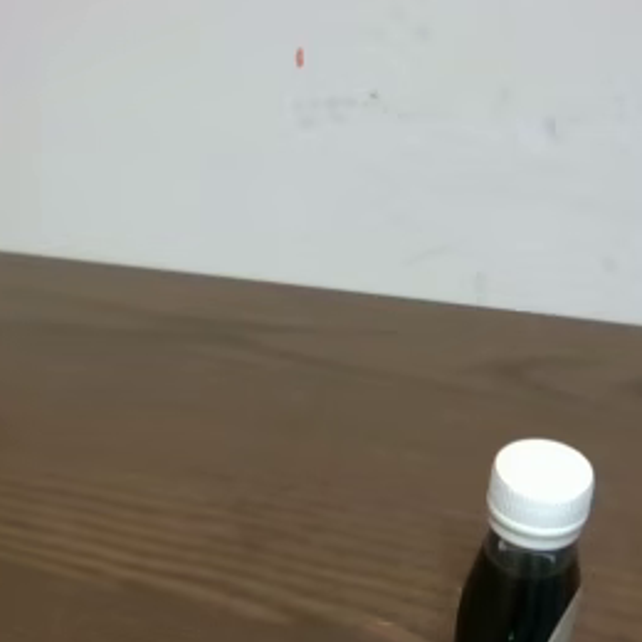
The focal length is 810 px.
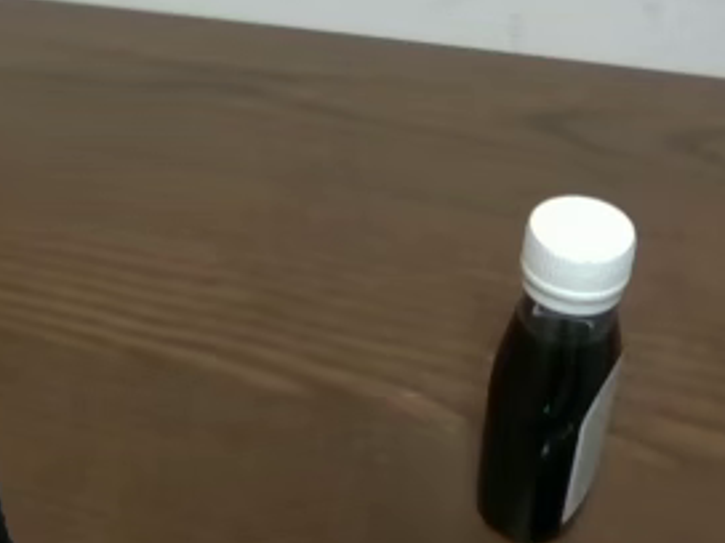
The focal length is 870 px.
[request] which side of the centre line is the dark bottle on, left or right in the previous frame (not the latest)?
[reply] right
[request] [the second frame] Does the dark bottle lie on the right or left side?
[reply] right
